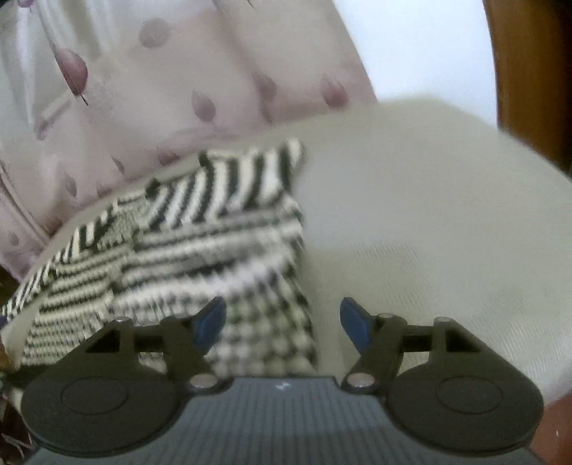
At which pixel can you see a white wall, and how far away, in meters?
(421, 46), 0.501 meters

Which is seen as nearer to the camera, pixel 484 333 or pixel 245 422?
pixel 245 422

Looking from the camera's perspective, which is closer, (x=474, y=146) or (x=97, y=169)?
(x=474, y=146)

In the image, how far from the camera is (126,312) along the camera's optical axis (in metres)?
0.239

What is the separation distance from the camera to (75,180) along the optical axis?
69.7cm

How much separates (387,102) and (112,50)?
741 millimetres

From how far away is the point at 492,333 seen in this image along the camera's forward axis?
12.9 centimetres

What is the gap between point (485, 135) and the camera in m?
0.321

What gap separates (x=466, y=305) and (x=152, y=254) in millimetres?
337

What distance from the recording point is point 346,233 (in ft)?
0.832

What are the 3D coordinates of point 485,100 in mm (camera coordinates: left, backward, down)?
(-610, -567, -432)

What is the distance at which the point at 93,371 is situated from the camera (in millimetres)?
49

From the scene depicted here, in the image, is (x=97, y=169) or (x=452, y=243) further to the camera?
(x=97, y=169)

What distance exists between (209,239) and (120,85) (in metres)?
0.568

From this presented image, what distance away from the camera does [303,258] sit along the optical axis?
0.803 ft

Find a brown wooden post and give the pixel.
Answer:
(529, 72)

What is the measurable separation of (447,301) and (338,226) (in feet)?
0.441

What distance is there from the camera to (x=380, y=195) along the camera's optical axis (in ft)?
0.952

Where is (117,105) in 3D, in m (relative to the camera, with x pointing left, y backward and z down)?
(0.449, -0.536, -0.357)
